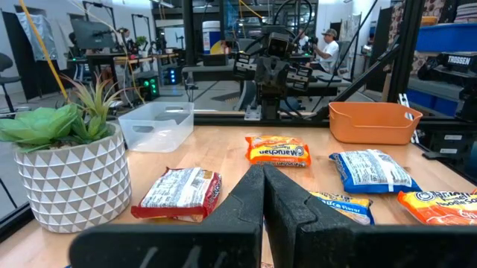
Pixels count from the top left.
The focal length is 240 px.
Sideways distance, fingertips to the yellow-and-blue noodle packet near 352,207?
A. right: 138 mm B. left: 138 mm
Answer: A. right: 138 mm
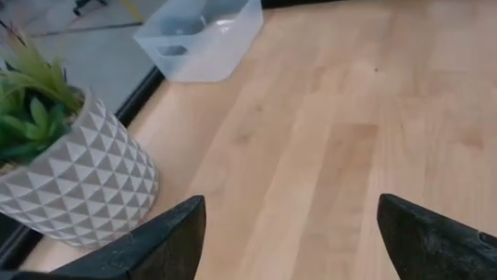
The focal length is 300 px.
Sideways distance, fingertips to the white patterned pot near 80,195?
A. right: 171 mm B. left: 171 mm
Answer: B. left: 171 mm
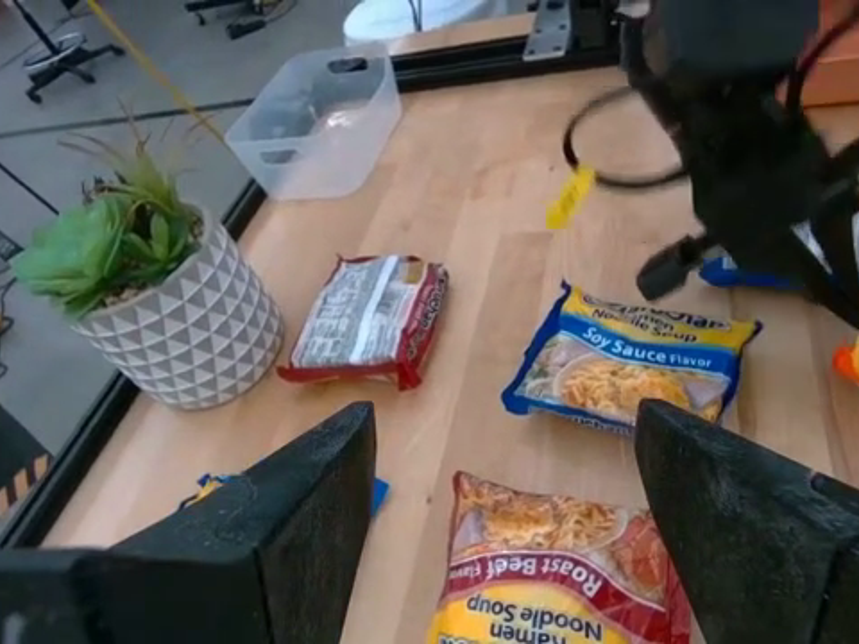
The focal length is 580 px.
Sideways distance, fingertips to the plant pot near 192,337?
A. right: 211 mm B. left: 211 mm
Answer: B. left: 211 mm
